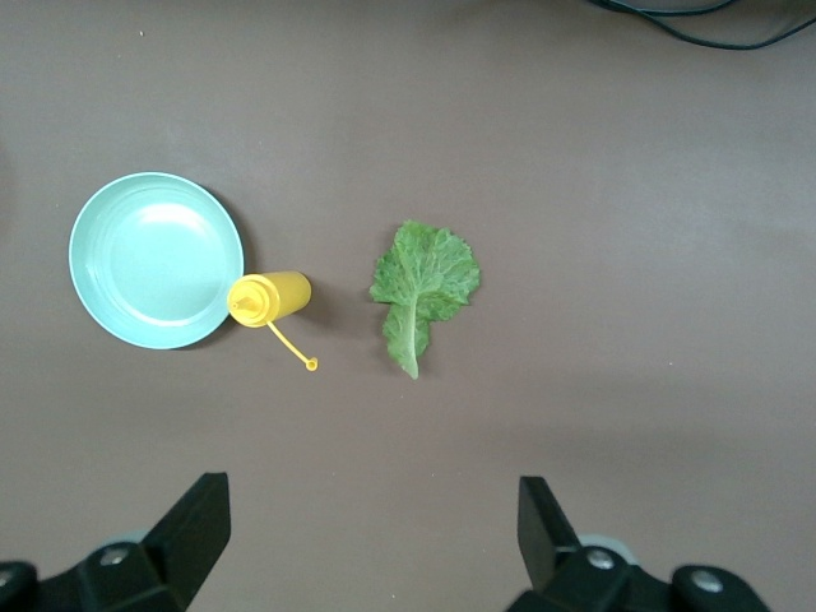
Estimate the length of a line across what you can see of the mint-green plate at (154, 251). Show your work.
Actual span ≈ 19.8 cm
Edges: (125, 341), (183, 179)
Span in the image = √((183 − 125)² + (341 − 179)²) = 172 px
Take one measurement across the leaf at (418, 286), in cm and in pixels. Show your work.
Actual span ≈ 13.9 cm
Edges: (385, 336), (454, 235)
Span in the image = √((454 − 385)² + (336 − 235)²) = 122 px
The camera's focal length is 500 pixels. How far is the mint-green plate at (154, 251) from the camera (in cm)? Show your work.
Depth = focal length × actual span ÷ span in the image = 500 × 19.8 ÷ 172 = 57.6 cm
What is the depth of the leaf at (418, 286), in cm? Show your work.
Depth = focal length × actual span ÷ span in the image = 500 × 13.9 ÷ 122 = 57.0 cm
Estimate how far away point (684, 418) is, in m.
0.587
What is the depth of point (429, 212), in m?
0.565
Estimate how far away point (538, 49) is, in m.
0.543
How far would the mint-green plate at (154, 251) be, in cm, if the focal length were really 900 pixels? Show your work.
Depth = focal length × actual span ÷ span in the image = 900 × 19.8 ÷ 172 = 103.6 cm
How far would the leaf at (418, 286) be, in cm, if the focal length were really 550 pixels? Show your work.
Depth = focal length × actual span ÷ span in the image = 550 × 13.9 ÷ 122 = 62.7 cm
